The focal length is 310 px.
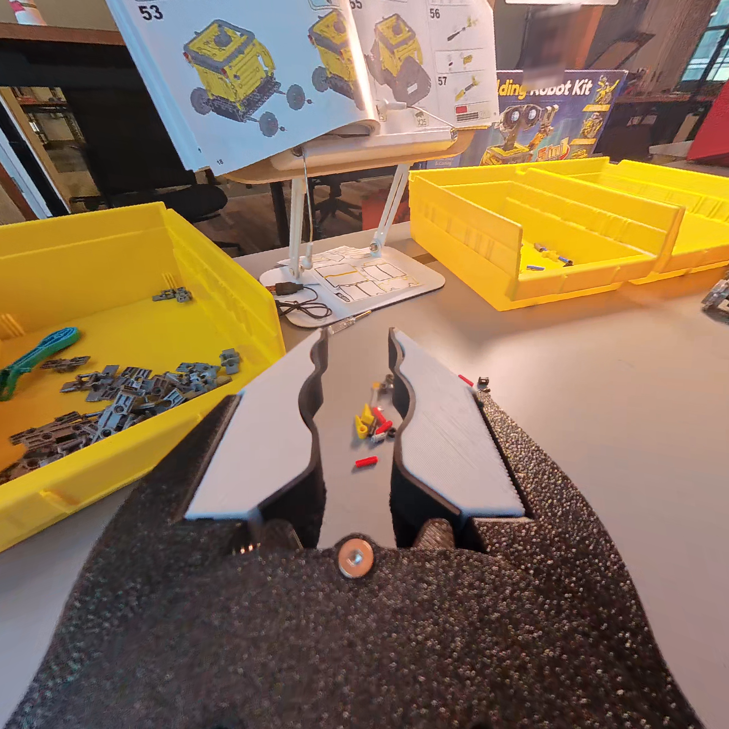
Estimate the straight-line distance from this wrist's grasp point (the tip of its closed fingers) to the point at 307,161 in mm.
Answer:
193

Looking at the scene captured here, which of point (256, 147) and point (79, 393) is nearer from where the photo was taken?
point (256, 147)

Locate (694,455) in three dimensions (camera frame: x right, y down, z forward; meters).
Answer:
(0.243, 0.067, 0.225)

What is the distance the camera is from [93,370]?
28.6 centimetres

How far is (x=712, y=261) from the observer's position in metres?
0.407

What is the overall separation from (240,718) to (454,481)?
51 mm

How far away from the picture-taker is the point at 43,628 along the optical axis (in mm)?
152

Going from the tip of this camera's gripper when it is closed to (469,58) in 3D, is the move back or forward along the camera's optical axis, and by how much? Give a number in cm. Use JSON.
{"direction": "forward", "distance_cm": 17.6}

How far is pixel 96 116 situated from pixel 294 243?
193.6 centimetres

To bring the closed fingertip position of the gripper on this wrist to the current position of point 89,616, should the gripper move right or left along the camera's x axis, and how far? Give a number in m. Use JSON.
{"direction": "left", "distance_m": 0.043}

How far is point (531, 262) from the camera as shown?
468mm

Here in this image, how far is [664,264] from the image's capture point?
37.8 centimetres

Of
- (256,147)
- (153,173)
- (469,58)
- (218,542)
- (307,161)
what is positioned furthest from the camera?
(153,173)

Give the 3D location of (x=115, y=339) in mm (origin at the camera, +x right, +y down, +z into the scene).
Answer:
(-263, -27, 323)

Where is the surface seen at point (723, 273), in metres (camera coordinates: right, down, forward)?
(0.523, -0.132, 0.445)

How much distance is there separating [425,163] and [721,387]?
1.735ft

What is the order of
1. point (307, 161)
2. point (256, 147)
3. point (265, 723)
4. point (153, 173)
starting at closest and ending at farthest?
point (265, 723)
point (256, 147)
point (307, 161)
point (153, 173)

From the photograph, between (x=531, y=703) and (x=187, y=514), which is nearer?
(x=531, y=703)

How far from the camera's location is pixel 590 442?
0.233m

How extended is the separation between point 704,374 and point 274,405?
1.315ft

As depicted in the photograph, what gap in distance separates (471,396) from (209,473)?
7.5cm

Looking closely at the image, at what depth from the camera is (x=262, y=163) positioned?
0.249 meters

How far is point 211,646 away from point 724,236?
0.736 m

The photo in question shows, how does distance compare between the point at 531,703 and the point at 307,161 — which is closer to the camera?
the point at 531,703

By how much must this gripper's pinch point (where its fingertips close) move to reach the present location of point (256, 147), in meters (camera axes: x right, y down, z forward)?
(-0.081, -0.148, 0.076)

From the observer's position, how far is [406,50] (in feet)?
0.962

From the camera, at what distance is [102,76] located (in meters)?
1.112
